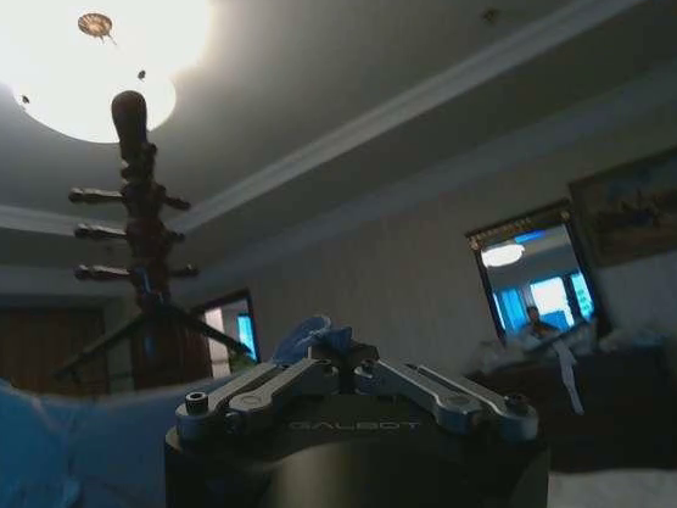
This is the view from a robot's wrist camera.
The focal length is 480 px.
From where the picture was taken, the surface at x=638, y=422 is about two hundred sixty-four centimetres away.
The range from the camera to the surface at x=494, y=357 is three hundred fourteen centimetres.
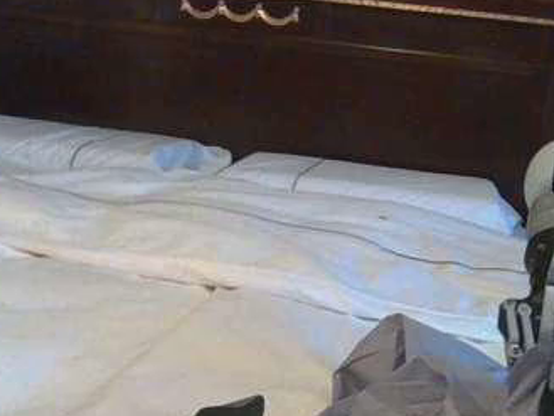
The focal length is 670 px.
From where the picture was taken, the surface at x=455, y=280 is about ninety-one centimetres away.
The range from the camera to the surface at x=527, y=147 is one hundred seventy-six centimetres.
